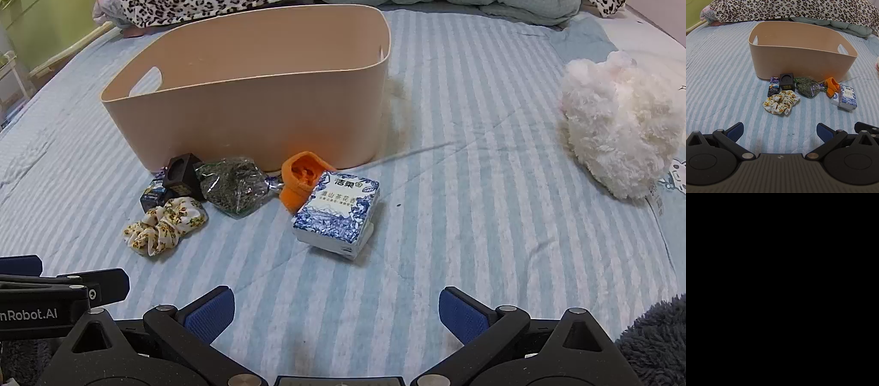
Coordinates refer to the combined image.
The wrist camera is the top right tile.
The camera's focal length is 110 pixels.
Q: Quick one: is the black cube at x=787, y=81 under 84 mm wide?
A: Yes.
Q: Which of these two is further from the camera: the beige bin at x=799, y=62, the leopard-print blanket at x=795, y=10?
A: The leopard-print blanket.
